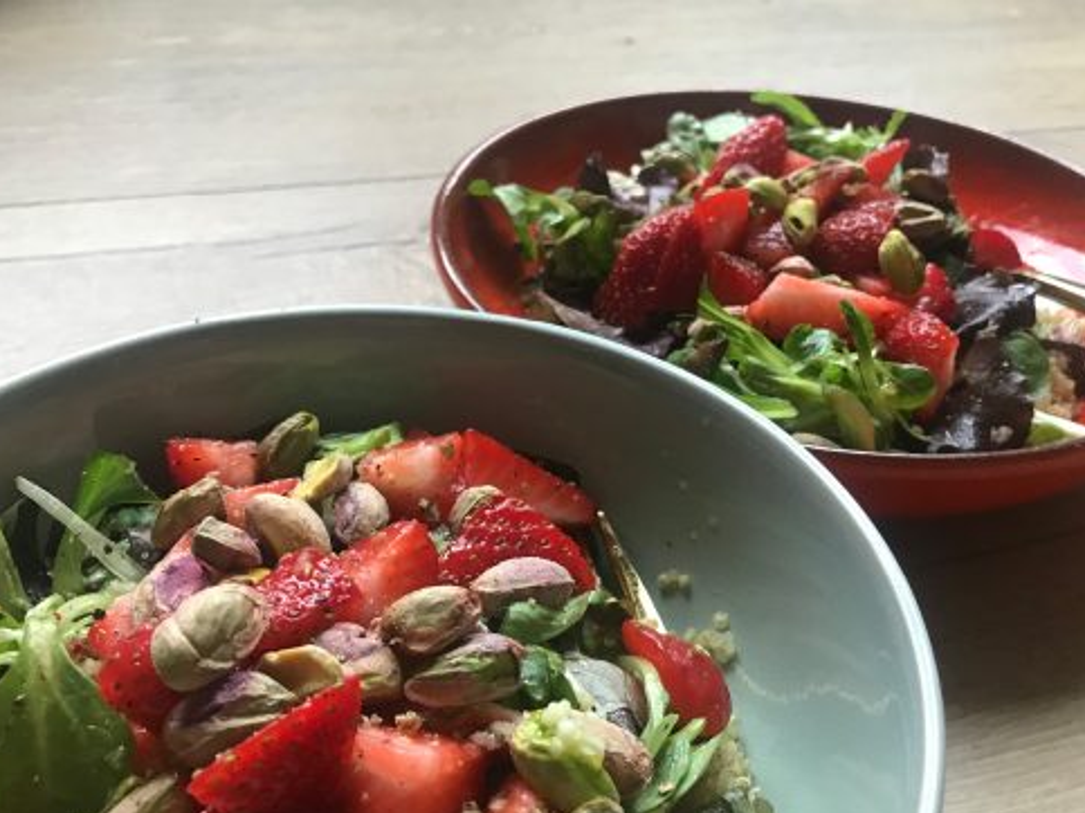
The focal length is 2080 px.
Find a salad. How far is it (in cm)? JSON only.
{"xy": [812, 281], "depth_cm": 46.6}
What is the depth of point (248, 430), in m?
0.391
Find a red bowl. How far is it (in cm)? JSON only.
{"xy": [985, 194], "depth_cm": 54.5}
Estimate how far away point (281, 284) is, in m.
0.507
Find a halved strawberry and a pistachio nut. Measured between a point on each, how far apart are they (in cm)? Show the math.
Halved strawberry: pixel (286, 762), depth ≈ 31.0 cm
Pistachio nut: pixel (223, 715), depth ≈ 31.9 cm
Gap in the image plane ≈ 1.2 cm
Depth gap = 31.9 - 31.0 = 0.9 cm
Straight-line distance = sqrt(gap in the image plane^2 + depth gap^2) = sqrt(1.2^2 + 0.9^2) = 1.5 cm
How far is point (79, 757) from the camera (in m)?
0.320
